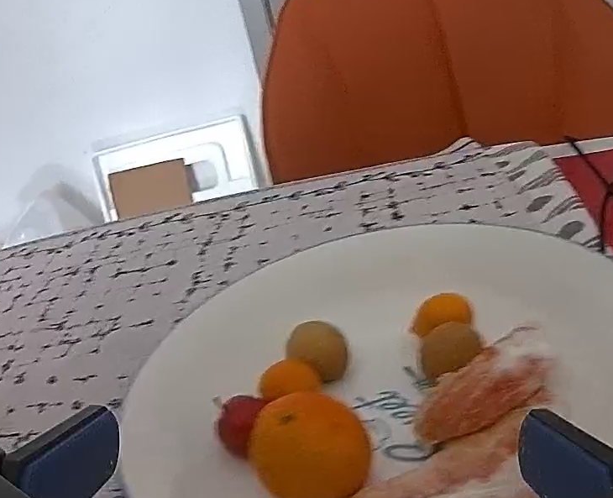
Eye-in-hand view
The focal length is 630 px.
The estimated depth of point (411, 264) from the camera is 11.4 in.
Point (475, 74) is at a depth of 28.2 in.
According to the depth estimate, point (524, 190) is 15.1 in from the camera.
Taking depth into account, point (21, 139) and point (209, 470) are 69.8 in apart.
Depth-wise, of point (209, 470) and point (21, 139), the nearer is point (209, 470).
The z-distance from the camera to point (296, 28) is 26.9 in.
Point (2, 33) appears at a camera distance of 62.6 in.
